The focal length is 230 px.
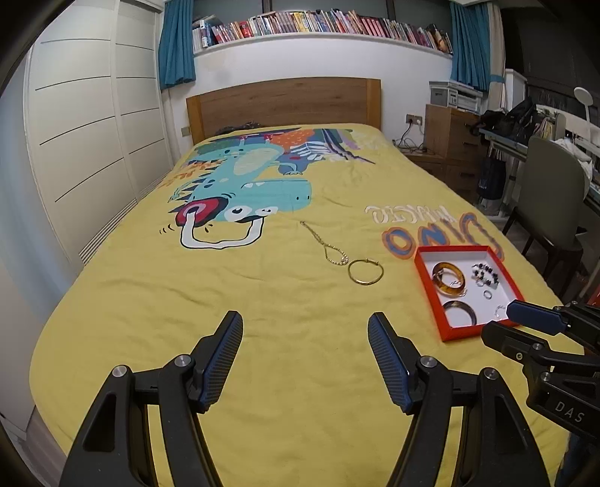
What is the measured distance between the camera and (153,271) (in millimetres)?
474

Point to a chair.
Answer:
[551, 202]

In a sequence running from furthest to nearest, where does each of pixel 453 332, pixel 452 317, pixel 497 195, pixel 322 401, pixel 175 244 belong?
pixel 497 195 > pixel 175 244 > pixel 452 317 > pixel 453 332 > pixel 322 401

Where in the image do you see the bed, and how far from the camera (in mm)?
(262, 374), 290 mm

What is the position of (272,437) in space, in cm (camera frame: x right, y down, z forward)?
(-4.0, 22.6, 21.7)

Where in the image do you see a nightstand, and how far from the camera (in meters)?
[450,131], 1.305 meters

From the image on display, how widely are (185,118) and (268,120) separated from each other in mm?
753

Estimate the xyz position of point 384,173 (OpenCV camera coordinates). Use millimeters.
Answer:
(346, -354, 912)

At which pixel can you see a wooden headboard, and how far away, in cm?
(284, 102), 149.3 cm

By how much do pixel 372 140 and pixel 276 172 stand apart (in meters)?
0.749

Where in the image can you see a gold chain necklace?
[324,244]

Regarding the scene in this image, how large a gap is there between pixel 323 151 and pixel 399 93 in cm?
107.3

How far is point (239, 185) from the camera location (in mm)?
840

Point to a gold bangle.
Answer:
[365, 272]

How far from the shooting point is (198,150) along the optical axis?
52.42 inches

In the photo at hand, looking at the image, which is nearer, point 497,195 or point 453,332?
point 453,332

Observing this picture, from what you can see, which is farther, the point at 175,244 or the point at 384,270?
the point at 175,244

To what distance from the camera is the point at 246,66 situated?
4.316ft

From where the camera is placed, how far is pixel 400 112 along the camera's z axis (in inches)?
61.75

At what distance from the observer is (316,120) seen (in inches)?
62.46

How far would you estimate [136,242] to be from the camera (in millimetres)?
599

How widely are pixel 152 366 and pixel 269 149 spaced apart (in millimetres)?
1245

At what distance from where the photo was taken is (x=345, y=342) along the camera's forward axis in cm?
32.1
